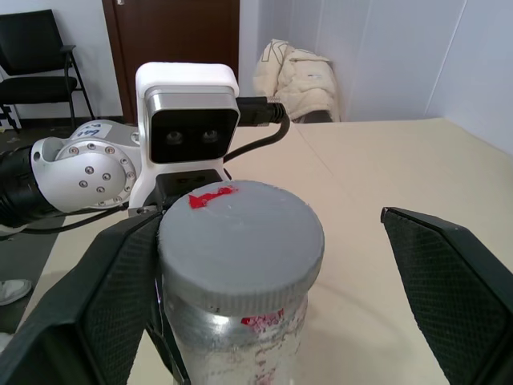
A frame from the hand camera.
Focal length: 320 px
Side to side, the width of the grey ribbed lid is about 0.044 metres.
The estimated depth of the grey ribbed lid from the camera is 0.083 metres.
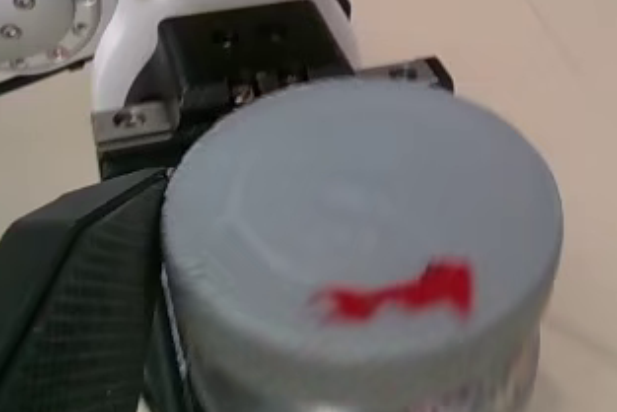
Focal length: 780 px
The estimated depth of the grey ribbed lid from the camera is 0.094 metres.
